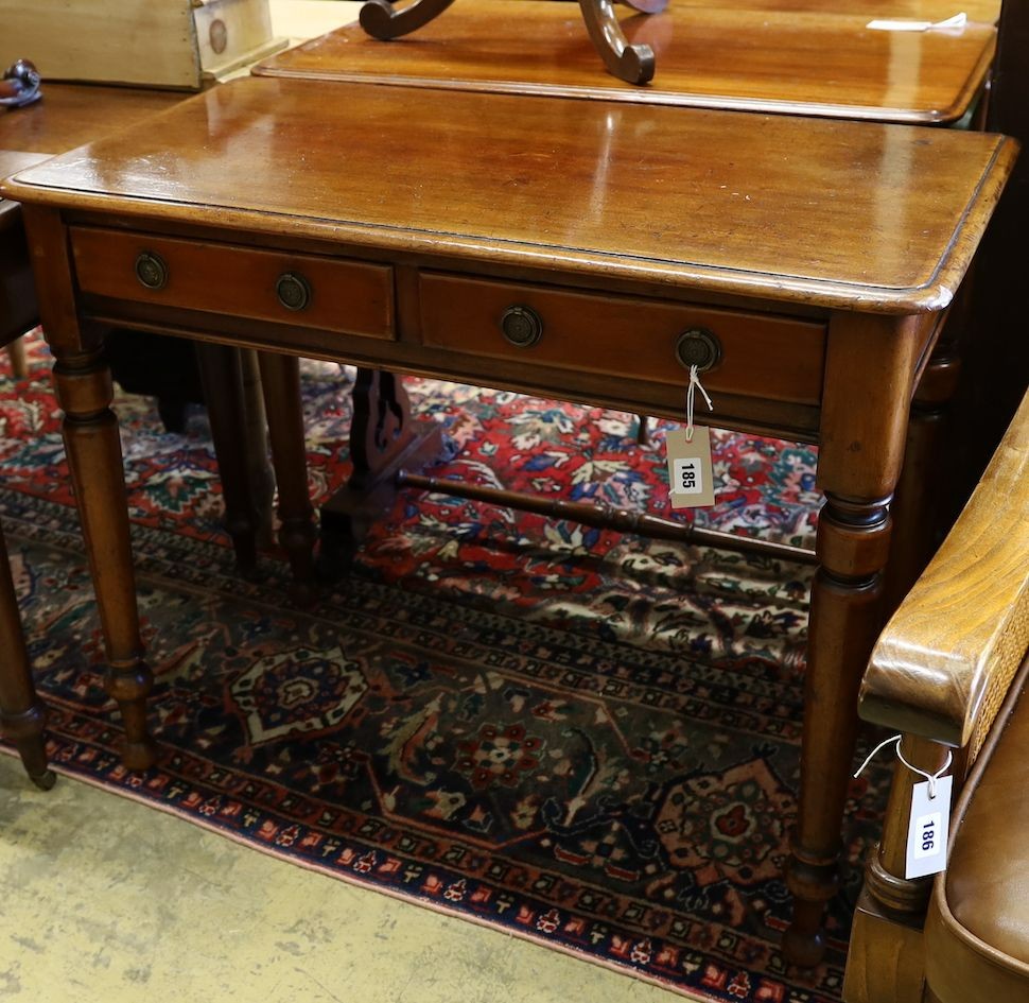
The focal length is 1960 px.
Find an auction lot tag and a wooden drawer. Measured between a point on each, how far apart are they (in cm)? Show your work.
Auction lot tag: at (928, 829), depth ≈ 161.1 cm
Wooden drawer: at (626, 335), depth ≈ 183.7 cm
Difference across the image ≈ 48.5 cm
Depth difference = 183.7 - 161.1 = 22.6 cm
Total distance = sqrt(difference across the image^2 + depth difference^2) = sqrt(48.5^2 + 22.6^2) = 53.5 cm
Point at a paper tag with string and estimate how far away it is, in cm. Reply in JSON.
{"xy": [691, 456], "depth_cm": 189.8}
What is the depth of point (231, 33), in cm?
261.5
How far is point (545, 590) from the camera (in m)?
2.734
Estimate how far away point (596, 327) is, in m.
1.845
